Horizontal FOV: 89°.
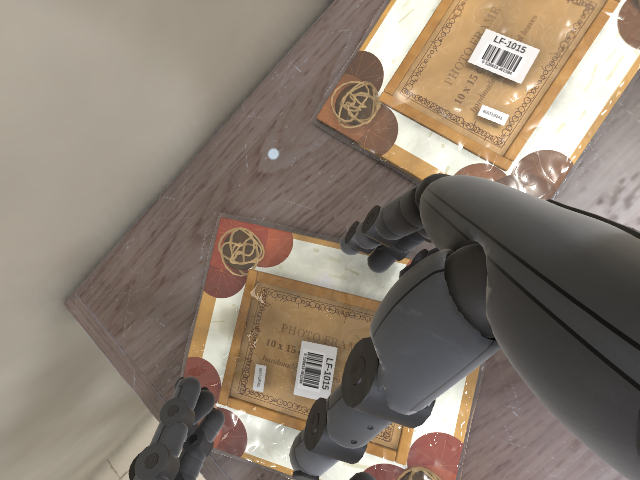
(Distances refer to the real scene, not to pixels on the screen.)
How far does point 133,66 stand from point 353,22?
0.19 metres

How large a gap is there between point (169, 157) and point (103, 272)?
0.13m

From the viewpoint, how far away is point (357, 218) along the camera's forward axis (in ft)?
0.90

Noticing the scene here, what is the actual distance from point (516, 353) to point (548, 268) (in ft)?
0.06

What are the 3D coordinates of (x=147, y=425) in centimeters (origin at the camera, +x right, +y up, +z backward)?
(-60.8, -65.4, -114.6)

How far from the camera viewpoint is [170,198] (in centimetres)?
30.3

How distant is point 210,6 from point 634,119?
0.32 m

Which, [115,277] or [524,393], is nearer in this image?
[524,393]

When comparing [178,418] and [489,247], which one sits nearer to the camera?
[489,247]

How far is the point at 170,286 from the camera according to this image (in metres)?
0.30

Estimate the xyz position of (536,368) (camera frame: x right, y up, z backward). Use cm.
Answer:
(4.0, -2.4, -6.0)

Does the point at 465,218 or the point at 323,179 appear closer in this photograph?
the point at 465,218

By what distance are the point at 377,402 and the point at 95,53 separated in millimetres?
221

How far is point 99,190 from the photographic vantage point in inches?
9.80

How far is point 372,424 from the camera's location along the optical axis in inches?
4.16

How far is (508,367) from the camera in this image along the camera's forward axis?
0.815ft

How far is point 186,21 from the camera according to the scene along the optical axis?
20.3 centimetres

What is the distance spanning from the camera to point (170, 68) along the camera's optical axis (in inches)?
8.61

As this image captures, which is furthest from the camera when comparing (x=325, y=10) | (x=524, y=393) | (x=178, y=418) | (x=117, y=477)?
(x=117, y=477)

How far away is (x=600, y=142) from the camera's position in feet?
0.81

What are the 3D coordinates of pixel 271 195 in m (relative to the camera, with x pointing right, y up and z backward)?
(-0.043, 0.039, -0.287)

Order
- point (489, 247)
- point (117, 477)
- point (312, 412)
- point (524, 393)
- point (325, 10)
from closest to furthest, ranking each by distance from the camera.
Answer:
1. point (489, 247)
2. point (312, 412)
3. point (524, 393)
4. point (325, 10)
5. point (117, 477)

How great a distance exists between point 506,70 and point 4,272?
0.40 meters
